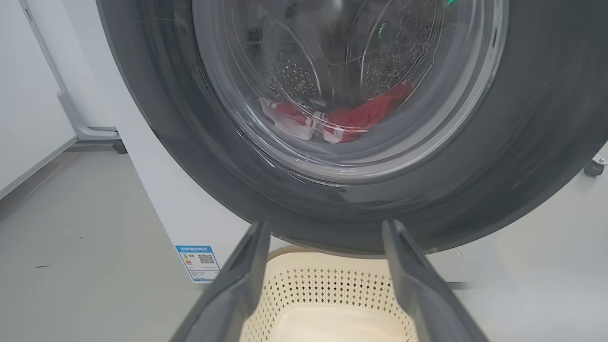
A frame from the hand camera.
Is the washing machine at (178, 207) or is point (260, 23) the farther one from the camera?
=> The washing machine at (178, 207).
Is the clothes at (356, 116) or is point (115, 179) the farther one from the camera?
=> Point (115, 179).
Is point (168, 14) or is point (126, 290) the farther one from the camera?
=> Point (126, 290).
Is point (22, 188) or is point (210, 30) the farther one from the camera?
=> Point (22, 188).
